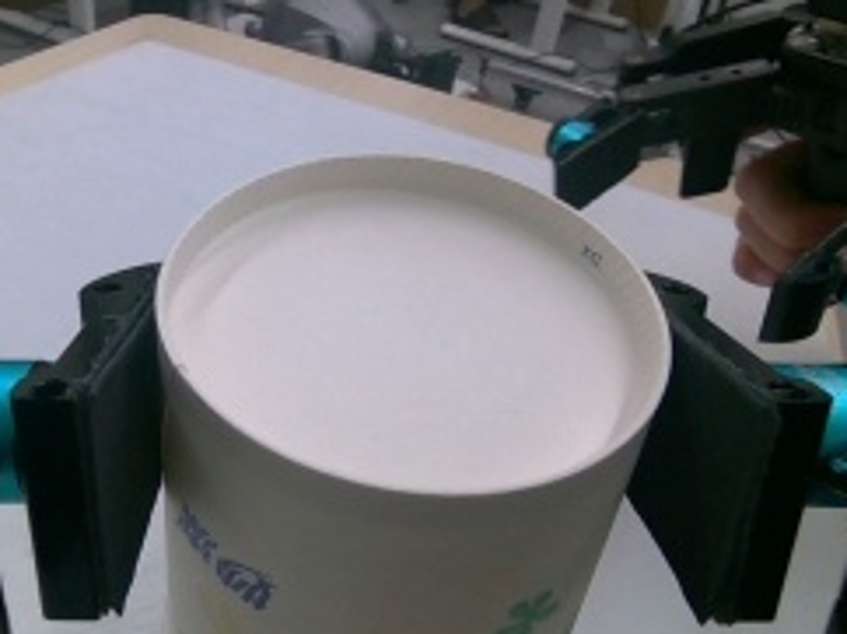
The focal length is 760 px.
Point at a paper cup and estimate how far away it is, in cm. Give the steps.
Location: (414, 341)
Endpoints: (166, 444), (635, 444)
Size in pixels = 635 - 166 = 469 px
Actual size ~ 4.9 cm
Depth = focal length * actual size / size in pixels = 760 * 4.9 / 469 = 7.9 cm
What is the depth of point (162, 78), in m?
0.55
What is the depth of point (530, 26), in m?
2.90
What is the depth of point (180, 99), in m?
0.53
